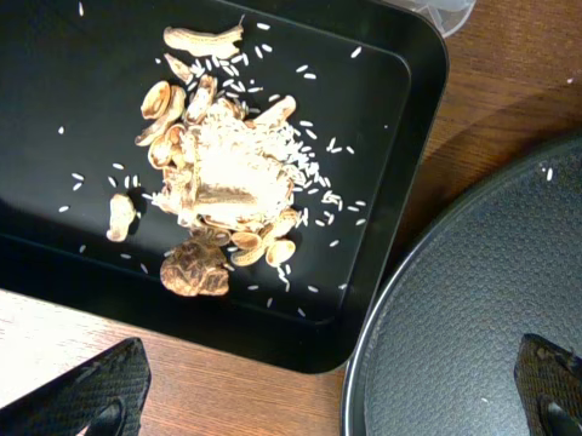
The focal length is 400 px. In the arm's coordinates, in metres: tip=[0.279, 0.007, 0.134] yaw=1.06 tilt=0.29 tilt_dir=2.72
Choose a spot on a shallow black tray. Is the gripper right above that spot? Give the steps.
Shallow black tray: pixel (20, 159)
Going straight down, the gripper lands at: (340, 235)
Gap right in the picture ≈ -0.190 m
Gap up in the picture ≈ 0.045 m
Picture right, in the arm's axes = (cos(yaw), sin(yaw)) = (cos(1.06), sin(1.06)) = (0.489, 0.872)
Picture up, in the arm's axes = (-sin(yaw), cos(yaw)) = (-0.872, 0.489)
Move = gap right * picture right + gap up * picture up = -0.190 * (0.489, 0.872) + 0.045 * (-0.872, 0.489) = (-0.132, -0.144) m
Goal = tip + move = (0.279, 0.007) + (-0.132, -0.144) = (0.147, -0.137) m
Distance to move = sqrt((-0.132)^2 + (-0.144)^2) = 0.195 m
Lined up (within 0.02 m)? 0.195 >= 0.02, so no
